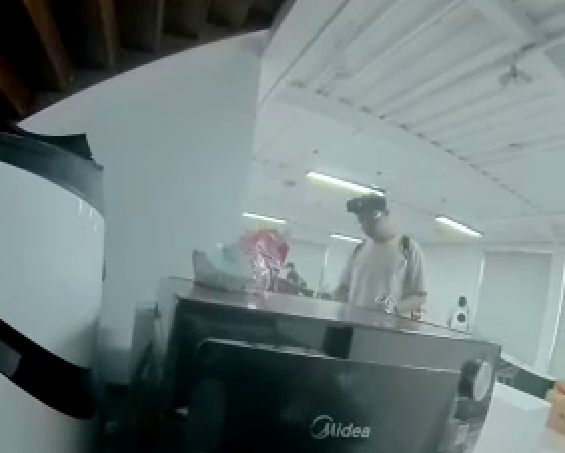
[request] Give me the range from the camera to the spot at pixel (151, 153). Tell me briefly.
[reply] From the lens, the spot at pixel (151, 153) is about 1.697 m away.
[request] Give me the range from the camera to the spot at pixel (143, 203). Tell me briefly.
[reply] From the lens, the spot at pixel (143, 203) is about 1.629 m away.
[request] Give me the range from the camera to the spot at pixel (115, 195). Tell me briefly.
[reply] From the lens, the spot at pixel (115, 195) is about 1.562 m away.
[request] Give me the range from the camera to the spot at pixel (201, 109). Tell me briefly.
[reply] From the lens, the spot at pixel (201, 109) is about 1.884 m away.
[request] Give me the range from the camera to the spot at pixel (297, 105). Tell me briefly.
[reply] From the lens, the spot at pixel (297, 105) is about 2.704 m away.
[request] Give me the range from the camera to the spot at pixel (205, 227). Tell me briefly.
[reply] From the lens, the spot at pixel (205, 227) is about 1.793 m away.
